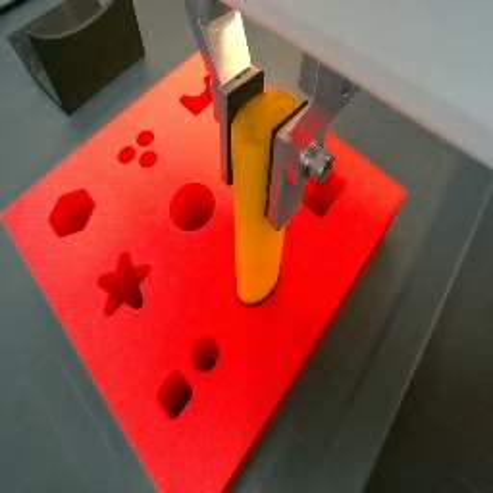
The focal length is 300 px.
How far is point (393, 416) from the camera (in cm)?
21.3
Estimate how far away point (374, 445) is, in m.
0.207
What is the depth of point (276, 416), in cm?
21.6
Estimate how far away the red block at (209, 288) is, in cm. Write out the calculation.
Actual span ≈ 23.1 cm
Opposite edges: (41, 182), (308, 351)
Apparent span = √((308 - 41)² + (351 - 182)²) = 316 px
Depth = focal length × actual span / apparent span = 300 × 23.1 / 316 = 21.9 cm
